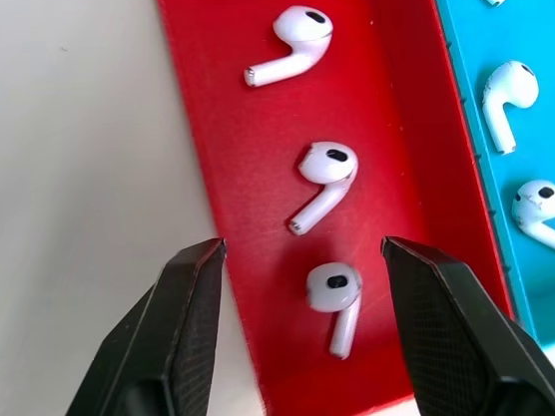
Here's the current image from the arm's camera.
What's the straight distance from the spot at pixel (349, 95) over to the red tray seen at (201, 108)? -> approximately 60 mm
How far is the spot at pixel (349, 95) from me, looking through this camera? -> approximately 161 mm
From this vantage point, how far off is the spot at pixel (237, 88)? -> approximately 153 mm
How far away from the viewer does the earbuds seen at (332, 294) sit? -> approximately 141 mm
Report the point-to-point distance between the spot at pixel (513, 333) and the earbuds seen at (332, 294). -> approximately 84 mm
